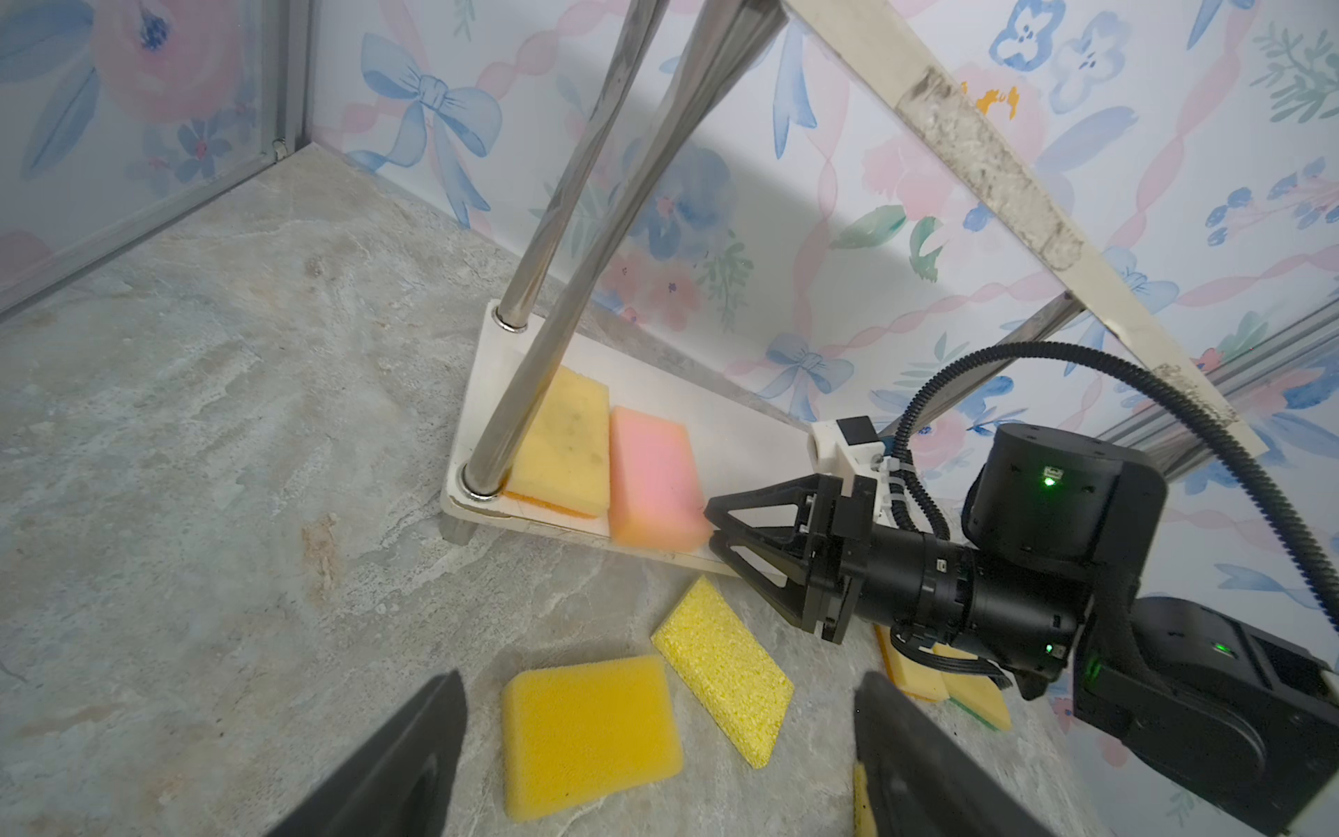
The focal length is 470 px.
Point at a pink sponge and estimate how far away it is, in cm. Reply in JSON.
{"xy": [657, 501], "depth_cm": 33.8}
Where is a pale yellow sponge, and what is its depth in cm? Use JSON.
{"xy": [704, 640], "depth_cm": 38.9}
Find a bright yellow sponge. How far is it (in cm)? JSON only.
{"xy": [560, 469], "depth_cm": 31.4}
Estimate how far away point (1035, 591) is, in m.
0.250
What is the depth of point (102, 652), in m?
0.219
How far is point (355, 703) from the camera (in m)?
0.259
